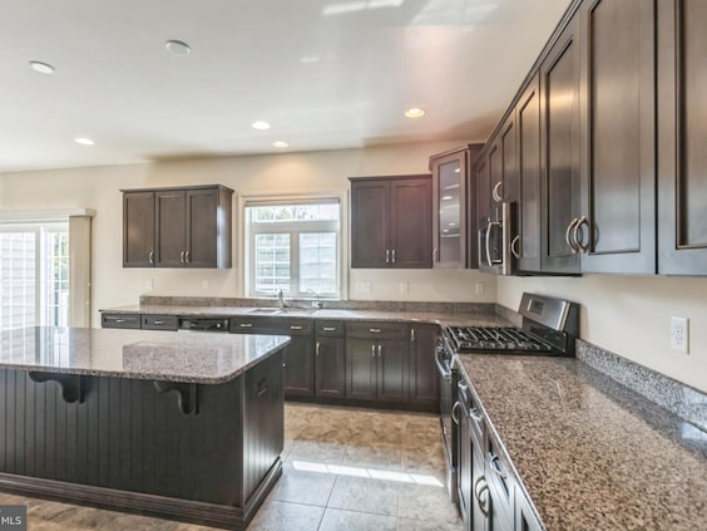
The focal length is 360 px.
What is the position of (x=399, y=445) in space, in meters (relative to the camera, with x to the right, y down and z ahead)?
(0.36, 1.41, 2.82)

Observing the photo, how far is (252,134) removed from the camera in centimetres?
361

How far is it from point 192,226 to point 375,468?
3136 millimetres

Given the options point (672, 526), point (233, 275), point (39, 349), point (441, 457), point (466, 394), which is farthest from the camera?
point (233, 275)

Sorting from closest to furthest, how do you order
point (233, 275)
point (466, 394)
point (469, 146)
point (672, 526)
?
point (672, 526) < point (466, 394) < point (469, 146) < point (233, 275)

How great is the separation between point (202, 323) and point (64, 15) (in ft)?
8.88

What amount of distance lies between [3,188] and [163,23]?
4882 millimetres

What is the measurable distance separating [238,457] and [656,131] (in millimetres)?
2121

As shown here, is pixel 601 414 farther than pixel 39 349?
No

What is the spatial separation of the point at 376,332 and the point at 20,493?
8.87ft

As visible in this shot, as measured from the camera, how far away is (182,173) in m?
4.44

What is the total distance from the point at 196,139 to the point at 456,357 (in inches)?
133

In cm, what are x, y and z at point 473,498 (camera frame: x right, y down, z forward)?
(52, 102, 158)

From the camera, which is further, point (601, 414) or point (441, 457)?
point (441, 457)

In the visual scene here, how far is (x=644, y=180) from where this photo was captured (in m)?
0.91

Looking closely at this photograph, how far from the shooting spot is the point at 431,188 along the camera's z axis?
12.1 ft

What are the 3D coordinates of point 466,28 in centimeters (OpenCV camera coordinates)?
(63, -133, 203)

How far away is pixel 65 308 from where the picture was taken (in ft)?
15.7

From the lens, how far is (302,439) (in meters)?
2.87

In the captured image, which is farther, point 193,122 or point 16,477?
point 193,122

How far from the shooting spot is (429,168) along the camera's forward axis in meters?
3.79

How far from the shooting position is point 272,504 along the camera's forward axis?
2.08 meters

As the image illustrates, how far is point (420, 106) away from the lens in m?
3.00
